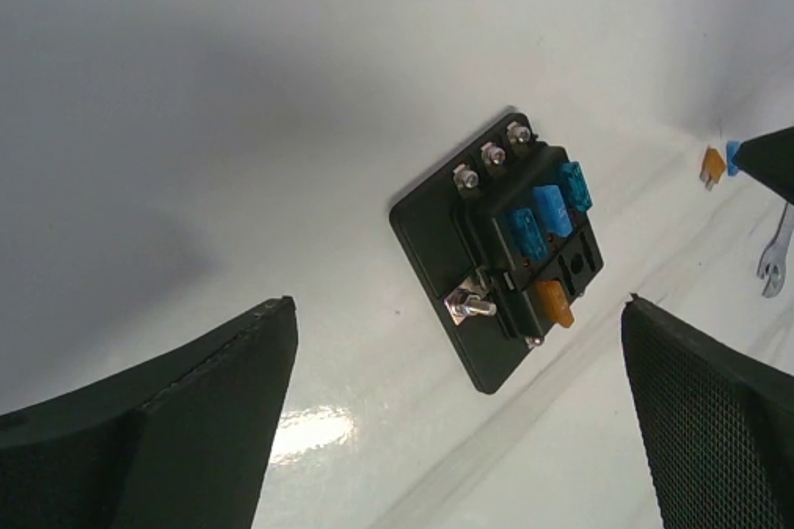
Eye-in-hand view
> Not the length, the width: how wide is the fuse box near (506, 247), in mm? Just the number.
69
